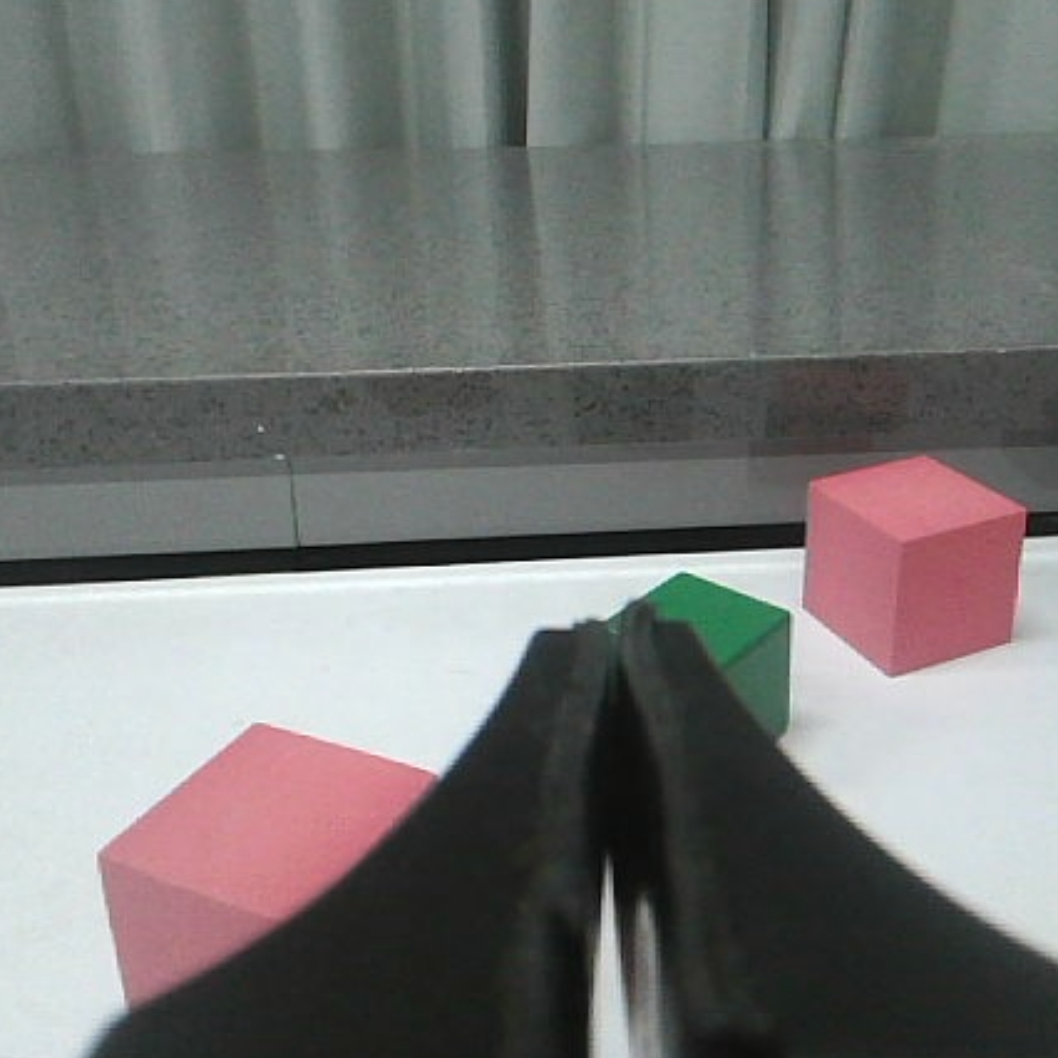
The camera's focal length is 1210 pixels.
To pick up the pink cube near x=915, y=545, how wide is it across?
The pink cube near x=915, y=545 measures 8.3 cm across.
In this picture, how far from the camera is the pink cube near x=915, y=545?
The pink cube near x=915, y=545 lies at roughly 45.0 cm from the camera.
